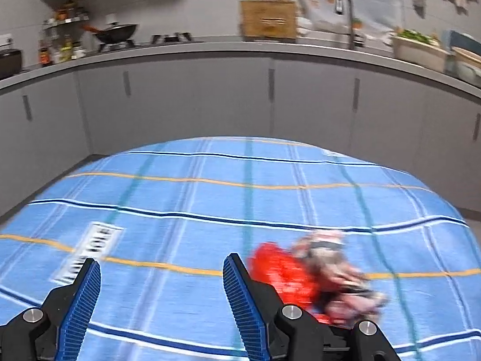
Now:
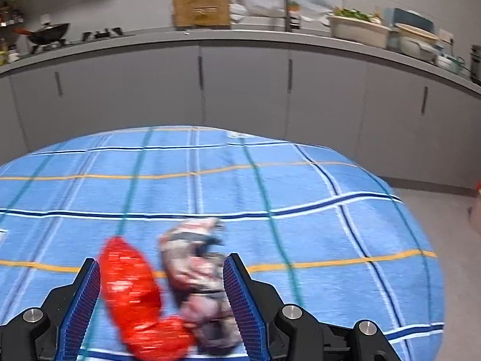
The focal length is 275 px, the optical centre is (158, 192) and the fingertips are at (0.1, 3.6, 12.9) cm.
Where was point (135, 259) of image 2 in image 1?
[294, 263]
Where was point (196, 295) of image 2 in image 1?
[350, 294]
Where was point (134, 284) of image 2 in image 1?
[302, 285]
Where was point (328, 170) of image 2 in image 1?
[414, 194]
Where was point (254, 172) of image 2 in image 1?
[354, 190]
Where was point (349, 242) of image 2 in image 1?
[432, 258]
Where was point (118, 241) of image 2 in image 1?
[272, 246]
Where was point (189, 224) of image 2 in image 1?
[321, 234]
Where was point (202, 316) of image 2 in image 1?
[356, 313]
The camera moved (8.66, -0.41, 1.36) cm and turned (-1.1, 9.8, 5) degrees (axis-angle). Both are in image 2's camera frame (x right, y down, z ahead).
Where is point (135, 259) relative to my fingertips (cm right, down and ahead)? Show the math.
In image 1: (294, 263)
Lens distortion: too large to triangulate
Depth ≈ 17.9 cm
Right of the camera = (x − centre x) × depth ÷ focal length = (135 − 158) × 17.9 ÷ 275 = -1.5 cm
Down from the camera = (y − centre y) × depth ÷ focal length = (259 − 192) × 17.9 ÷ 275 = 4.4 cm
From the fingertips = (right, down, depth) − fingertips = (-1.5, 4.4, 17.9) − (0.1, 3.6, 12.9) = (-1.6, 0.8, 5.0) cm
Between the fingers? no
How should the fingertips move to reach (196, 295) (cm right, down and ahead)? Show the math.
In image 1: (350, 294)
Lens distortion: too large to triangulate
Depth ≈ 15.2 cm
Right of the camera ≈ 2.2 cm
Down from the camera ≈ 6.0 cm
From the fingertips = (right, down, depth) − fingertips = (2.2, 6.0, 15.2) − (0.1, 3.6, 12.9) = (2.1, 2.4, 2.3) cm
Between the fingers? no
